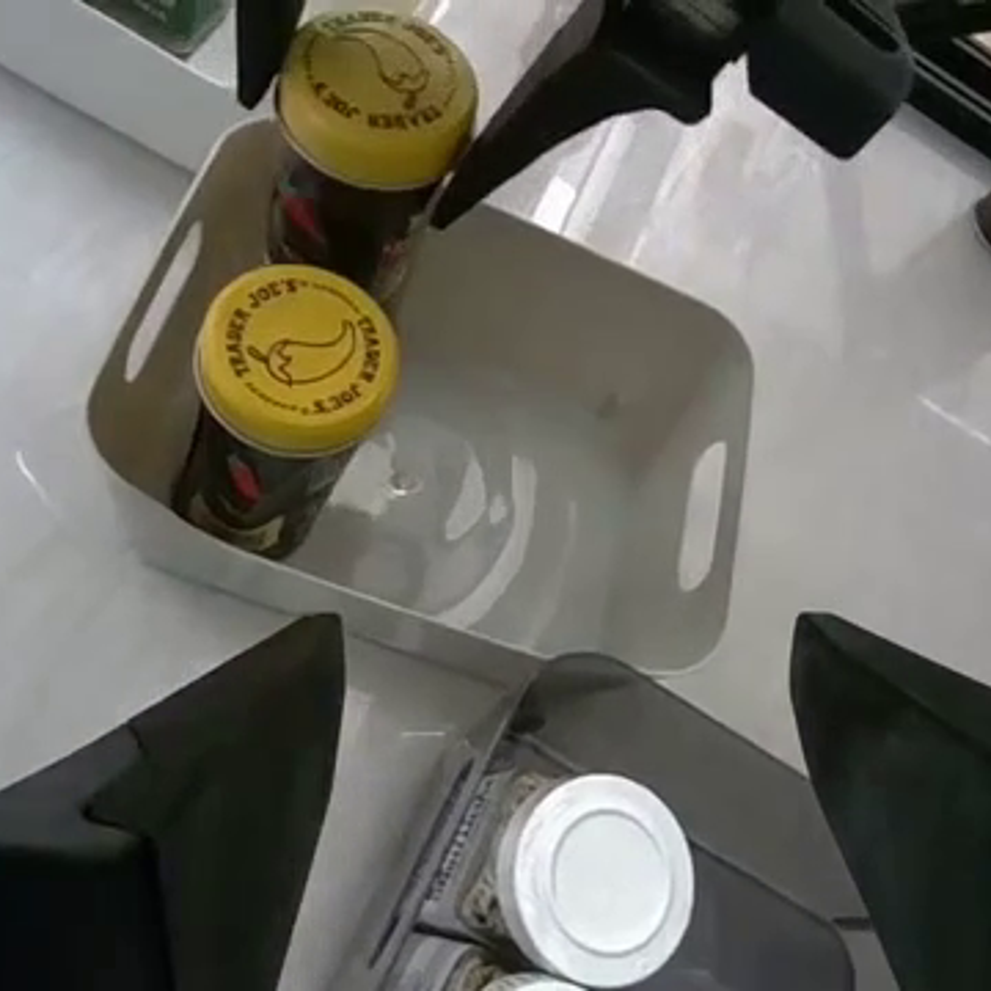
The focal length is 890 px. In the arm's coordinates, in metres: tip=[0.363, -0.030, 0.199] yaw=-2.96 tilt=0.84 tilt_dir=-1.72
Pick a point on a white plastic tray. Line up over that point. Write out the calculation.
White plastic tray: at (629, 414)
Where the gripper would land: (317, 816)
Gap right in the image ~ 0.112 m
Gap up in the image ~ 0.157 m
Image right, in the arm's axes = (cos(yaw), sin(yaw)) = (cos(-2.96), sin(-2.96)) = (-0.984, -0.181)
Image up, in the arm's axes = (-sin(yaw), cos(yaw)) = (0.181, -0.984)
Move = gap right * image right + gap up * image up = 0.112 * (-0.984, -0.181) + 0.157 * (0.181, -0.984) = (-0.082, -0.175) m
Goal = tip + move = (0.363, -0.030) + (-0.082, -0.175) = (0.281, -0.205) m
Length of the move = sqrt((-0.082)**2 + (-0.175)**2) = 0.193 m
Lined up before moving (within 0.02 m)? 0.193 >= 0.02, so no
